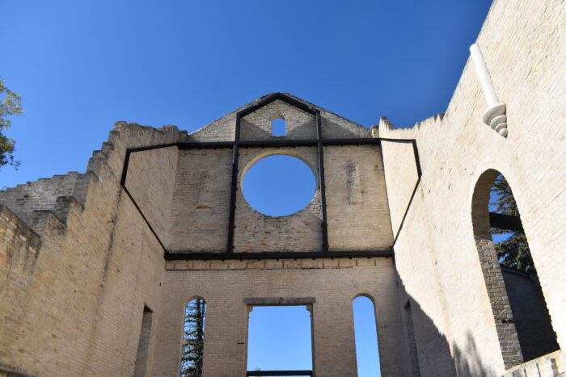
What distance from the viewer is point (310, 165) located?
15609mm

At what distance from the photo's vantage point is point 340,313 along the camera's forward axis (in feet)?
42.3

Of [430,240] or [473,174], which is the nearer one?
[473,174]

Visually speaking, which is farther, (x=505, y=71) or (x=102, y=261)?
(x=102, y=261)

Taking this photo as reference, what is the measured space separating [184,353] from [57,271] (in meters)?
17.7

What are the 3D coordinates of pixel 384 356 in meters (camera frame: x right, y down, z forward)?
(2.74, 4.54, 12.30)

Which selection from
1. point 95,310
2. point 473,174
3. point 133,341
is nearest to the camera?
point 473,174

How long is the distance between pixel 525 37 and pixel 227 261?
10.1 m

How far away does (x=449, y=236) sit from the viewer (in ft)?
29.2

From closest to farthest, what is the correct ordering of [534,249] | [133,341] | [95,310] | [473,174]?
[534,249] → [473,174] → [95,310] → [133,341]

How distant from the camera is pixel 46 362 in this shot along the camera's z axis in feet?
25.1

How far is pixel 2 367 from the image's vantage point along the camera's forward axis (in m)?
6.52

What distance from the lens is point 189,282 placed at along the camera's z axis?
44.4 ft

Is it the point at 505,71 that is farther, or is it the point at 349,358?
the point at 349,358

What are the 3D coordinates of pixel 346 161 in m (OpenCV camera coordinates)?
(2.17, -0.94, 15.59)

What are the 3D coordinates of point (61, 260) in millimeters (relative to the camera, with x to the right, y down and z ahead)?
(-3994, 1300, 8227)

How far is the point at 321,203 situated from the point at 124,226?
6.31m

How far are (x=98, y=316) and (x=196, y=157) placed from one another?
7.42 m

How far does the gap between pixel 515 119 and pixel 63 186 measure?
8.56m

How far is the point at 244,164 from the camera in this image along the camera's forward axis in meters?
15.6

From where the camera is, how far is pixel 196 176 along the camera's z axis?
15.5 meters

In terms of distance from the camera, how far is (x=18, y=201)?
9492 millimetres

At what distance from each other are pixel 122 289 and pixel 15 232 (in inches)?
166
